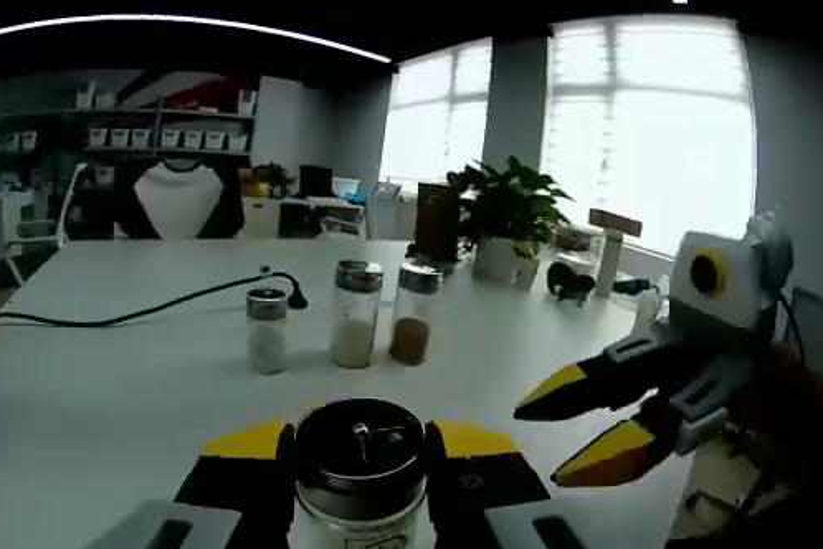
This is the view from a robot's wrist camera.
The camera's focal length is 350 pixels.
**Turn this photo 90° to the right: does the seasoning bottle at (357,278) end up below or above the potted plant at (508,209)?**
Above

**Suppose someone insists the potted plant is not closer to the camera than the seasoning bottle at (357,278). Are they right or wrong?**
Right

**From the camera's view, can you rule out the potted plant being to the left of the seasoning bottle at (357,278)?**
Yes

